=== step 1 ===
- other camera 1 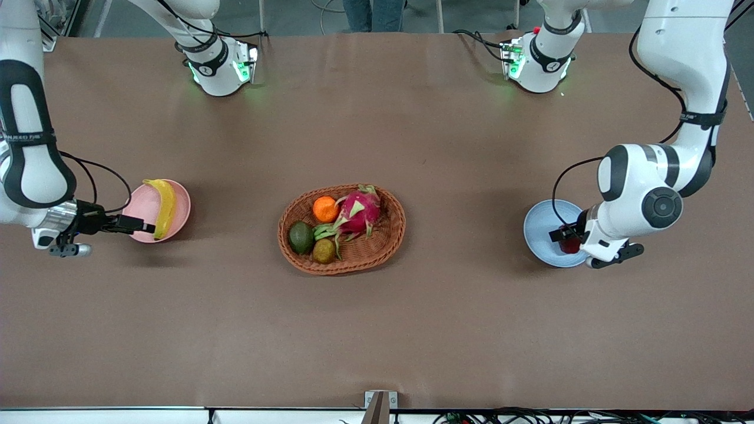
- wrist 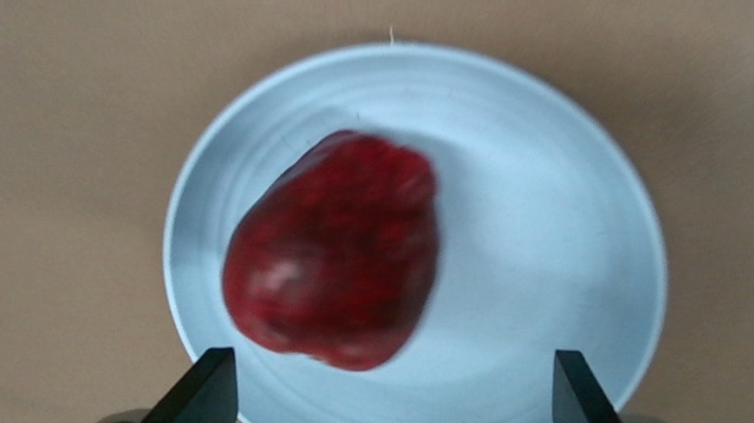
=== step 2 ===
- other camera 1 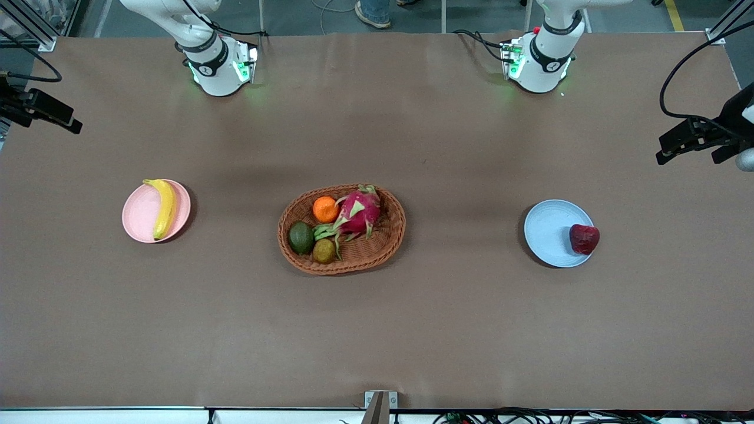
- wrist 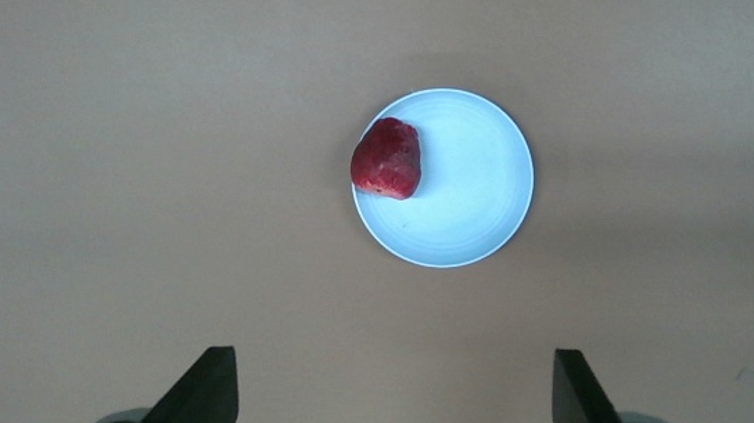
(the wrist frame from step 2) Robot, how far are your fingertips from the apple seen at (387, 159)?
I estimate 38.3 centimetres.
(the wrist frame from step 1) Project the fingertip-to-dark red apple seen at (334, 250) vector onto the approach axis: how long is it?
1.6 centimetres along the approach axis.
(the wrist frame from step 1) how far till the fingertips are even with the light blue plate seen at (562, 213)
Roughly 5.6 centimetres.
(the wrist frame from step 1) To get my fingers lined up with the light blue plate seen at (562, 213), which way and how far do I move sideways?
Looks like 6.4 centimetres to the right.
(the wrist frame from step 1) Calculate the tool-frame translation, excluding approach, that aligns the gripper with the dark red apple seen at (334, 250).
Needs 2.0 centimetres to the left and 3.7 centimetres up to point at the dark red apple seen at (334, 250).
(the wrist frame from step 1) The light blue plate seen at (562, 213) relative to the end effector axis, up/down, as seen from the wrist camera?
4.3 centimetres up in the wrist view.
